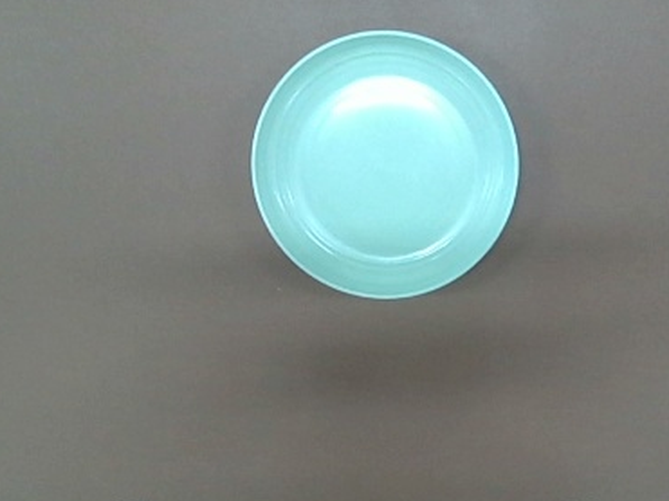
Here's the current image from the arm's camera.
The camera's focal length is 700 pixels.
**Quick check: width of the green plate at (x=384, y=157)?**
Roughly 19.7 cm.

